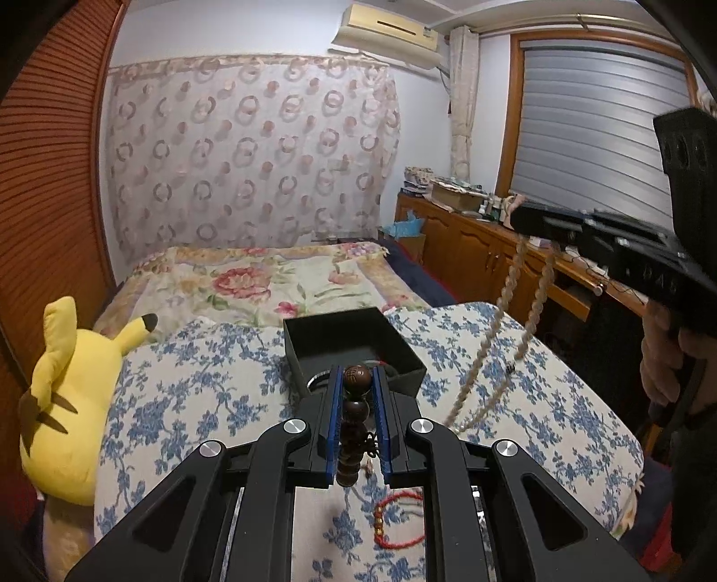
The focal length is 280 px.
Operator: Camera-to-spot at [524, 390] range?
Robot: 0.33 metres
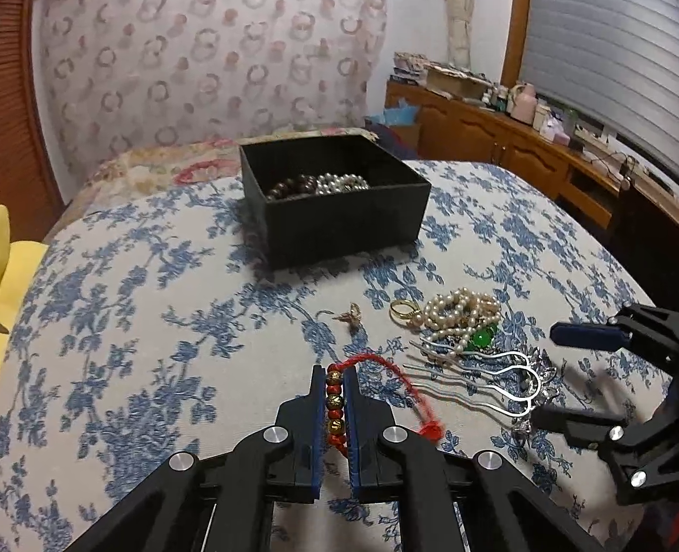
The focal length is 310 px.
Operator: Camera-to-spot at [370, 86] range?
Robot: 1.97 metres
